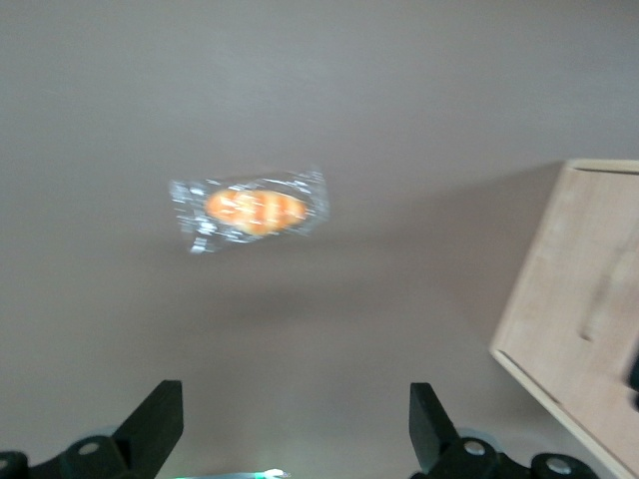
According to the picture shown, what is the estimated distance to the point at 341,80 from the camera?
535 mm

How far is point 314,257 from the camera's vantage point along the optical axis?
591 mm

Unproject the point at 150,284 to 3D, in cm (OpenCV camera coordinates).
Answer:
(-25.6, 5.9, 57.4)

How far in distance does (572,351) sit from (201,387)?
1.772 ft

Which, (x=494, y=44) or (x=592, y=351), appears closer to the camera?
(x=592, y=351)

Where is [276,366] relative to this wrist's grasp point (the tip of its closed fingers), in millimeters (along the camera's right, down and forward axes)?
(-63, 146, 465)

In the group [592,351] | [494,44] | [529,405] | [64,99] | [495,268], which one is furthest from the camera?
[529,405]

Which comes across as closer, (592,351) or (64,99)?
(592,351)

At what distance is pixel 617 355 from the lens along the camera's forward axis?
43.3cm

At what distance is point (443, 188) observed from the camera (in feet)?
1.924

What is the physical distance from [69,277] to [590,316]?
2.315ft

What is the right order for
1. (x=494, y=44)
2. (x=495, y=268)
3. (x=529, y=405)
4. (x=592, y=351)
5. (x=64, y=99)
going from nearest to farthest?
1. (x=592, y=351)
2. (x=64, y=99)
3. (x=494, y=44)
4. (x=495, y=268)
5. (x=529, y=405)

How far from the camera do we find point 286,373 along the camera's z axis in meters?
0.634

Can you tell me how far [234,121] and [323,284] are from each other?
27.3 cm

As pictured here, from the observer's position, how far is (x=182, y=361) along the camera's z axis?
0.610 metres

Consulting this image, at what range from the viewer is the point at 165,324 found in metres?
0.590

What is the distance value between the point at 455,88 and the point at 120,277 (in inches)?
22.06

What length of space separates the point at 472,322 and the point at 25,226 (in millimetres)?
693

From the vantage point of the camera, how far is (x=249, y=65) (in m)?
0.517

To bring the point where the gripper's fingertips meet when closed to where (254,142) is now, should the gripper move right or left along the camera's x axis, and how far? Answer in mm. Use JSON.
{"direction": "left", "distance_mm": 83}

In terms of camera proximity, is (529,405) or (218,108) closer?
(218,108)

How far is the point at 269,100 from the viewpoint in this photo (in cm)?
53.0

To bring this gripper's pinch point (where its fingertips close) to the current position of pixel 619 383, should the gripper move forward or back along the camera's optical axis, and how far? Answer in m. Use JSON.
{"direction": "forward", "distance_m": 0.260}

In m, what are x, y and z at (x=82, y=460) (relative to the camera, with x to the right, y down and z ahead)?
(-0.060, 0.054, 0.097)

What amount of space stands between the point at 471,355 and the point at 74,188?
2.201 feet

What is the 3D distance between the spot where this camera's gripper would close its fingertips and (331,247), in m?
0.430

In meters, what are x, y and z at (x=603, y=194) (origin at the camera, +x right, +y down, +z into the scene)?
(0.368, -0.067, 0.503)
